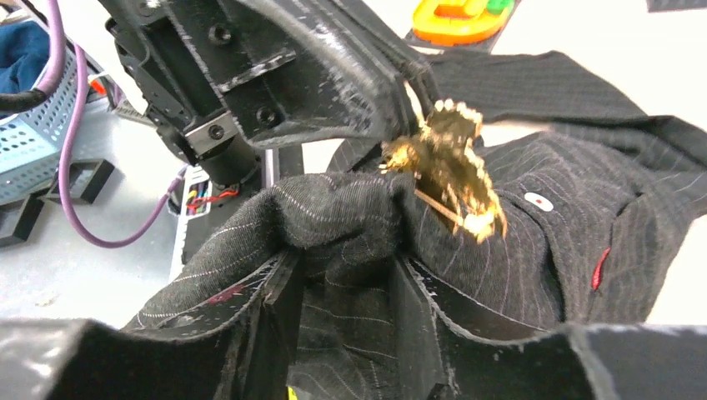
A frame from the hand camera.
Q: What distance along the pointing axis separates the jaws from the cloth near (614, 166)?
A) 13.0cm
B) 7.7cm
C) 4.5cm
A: A
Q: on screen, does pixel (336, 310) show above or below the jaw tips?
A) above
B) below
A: B
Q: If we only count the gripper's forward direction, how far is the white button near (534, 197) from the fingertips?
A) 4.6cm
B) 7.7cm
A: B
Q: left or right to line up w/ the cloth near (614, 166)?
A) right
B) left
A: A
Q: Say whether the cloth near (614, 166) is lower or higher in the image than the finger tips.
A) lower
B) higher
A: B
